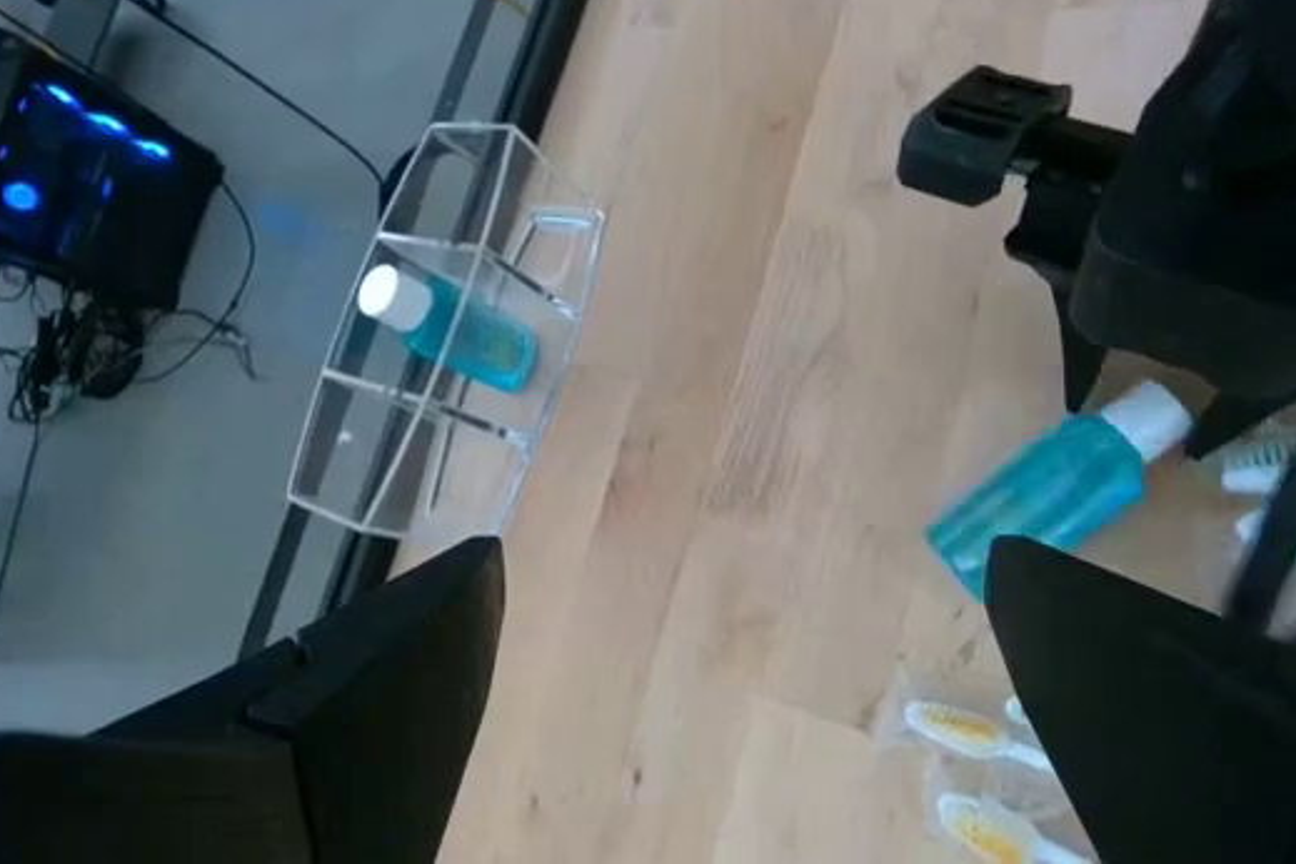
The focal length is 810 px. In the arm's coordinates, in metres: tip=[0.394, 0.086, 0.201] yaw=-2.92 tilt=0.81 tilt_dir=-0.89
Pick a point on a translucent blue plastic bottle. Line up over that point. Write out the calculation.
Translucent blue plastic bottle: pixel (1070, 485)
Spot straight below the gripper: (946, 663)
Error right in the image ≈ 0.048 m
Error up in the image ≈ 0.051 m
Image right, in the arm's axes = (cos(yaw), sin(yaw)) = (cos(-2.92), sin(-2.92)) = (-0.976, -0.220)
Image up, in the arm's axes = (-sin(yaw), cos(yaw)) = (0.220, -0.976)
Move = error right · image right + error up · image up = 0.048 · (-0.976, -0.220) + 0.051 · (0.220, -0.976) = (-0.036, -0.060) m
Target = tip + move = (0.394, 0.086) + (-0.036, -0.060) = (0.358, 0.026) m
Length of the move = √((-0.036)² + (-0.060)²) = 0.070 m
Lined up to begin with (within 0.02 m)? 0.070 ≥ 0.02, so no
